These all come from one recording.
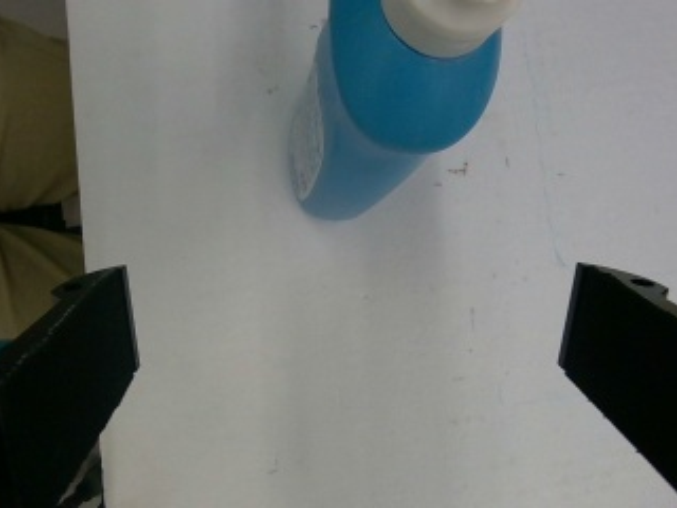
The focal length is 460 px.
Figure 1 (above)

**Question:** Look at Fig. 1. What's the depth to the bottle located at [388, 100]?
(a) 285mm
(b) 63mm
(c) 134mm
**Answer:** (c)

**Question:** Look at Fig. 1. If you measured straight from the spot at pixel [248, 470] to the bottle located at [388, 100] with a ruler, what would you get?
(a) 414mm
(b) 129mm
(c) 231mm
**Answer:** (c)

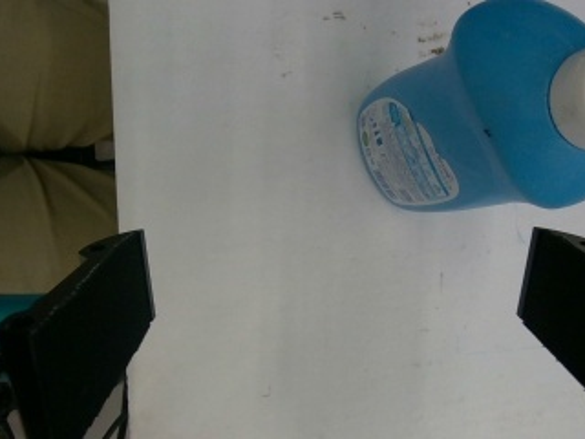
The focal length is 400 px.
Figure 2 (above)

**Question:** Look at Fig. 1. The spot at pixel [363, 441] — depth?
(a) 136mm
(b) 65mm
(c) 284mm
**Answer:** (c)

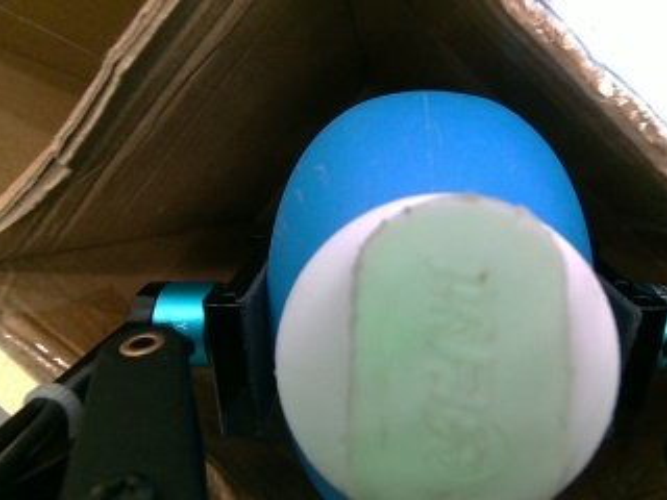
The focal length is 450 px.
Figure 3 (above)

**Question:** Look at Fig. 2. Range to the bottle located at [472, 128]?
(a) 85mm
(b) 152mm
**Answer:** (b)

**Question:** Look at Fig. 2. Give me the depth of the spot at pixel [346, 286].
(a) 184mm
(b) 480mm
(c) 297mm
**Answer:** (c)

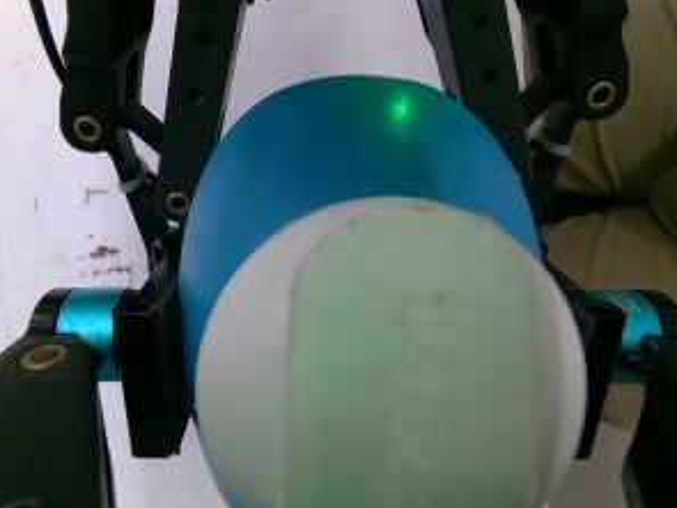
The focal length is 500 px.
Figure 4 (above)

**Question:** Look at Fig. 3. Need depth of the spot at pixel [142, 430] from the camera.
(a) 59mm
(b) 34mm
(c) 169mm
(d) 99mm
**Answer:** (a)

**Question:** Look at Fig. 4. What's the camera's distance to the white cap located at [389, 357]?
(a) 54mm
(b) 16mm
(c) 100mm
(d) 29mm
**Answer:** (a)

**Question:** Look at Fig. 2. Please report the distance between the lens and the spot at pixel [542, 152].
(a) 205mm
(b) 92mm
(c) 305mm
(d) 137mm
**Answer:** (d)

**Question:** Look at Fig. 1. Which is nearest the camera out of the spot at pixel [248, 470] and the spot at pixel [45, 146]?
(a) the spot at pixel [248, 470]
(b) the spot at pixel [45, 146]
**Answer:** (a)

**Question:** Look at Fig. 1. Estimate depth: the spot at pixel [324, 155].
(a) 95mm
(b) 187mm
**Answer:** (b)

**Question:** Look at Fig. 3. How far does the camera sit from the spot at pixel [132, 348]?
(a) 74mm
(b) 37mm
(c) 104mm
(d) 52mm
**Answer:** (a)

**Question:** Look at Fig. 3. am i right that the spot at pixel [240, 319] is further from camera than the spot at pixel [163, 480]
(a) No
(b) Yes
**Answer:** (b)

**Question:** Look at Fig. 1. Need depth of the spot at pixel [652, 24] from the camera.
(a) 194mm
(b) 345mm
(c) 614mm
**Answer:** (b)

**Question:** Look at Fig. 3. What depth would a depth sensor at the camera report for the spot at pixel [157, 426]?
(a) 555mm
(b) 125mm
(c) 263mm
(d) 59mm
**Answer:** (d)

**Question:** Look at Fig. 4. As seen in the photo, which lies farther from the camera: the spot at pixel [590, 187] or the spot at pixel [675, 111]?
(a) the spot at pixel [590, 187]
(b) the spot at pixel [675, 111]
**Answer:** (a)

